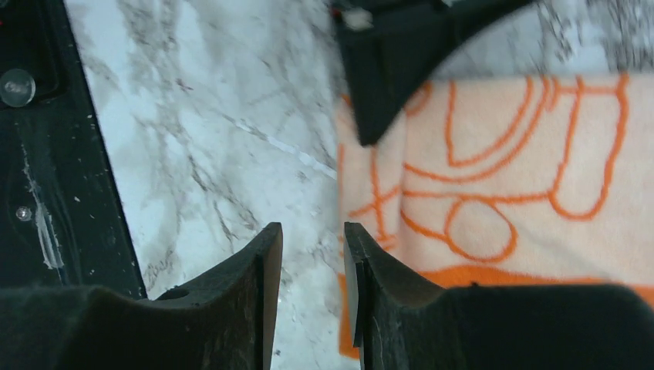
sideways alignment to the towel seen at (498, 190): 12.0 cm right
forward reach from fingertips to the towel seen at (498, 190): 5.6 cm
